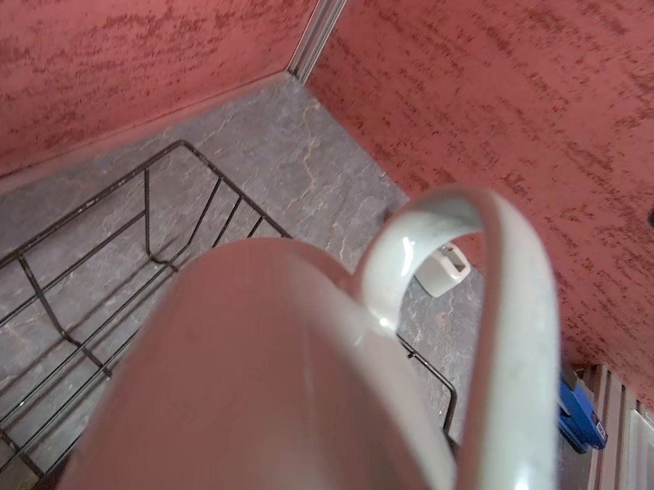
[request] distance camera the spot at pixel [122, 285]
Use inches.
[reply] 13.0 inches.
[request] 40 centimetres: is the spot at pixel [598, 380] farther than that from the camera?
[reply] Yes.
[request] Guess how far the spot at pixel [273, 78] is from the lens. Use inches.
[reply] 24.5 inches.
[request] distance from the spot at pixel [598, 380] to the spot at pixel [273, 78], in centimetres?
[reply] 72.8 centimetres.
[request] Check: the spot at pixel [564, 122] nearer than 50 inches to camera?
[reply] Yes.
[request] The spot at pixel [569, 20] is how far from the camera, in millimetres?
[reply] 498 millimetres.
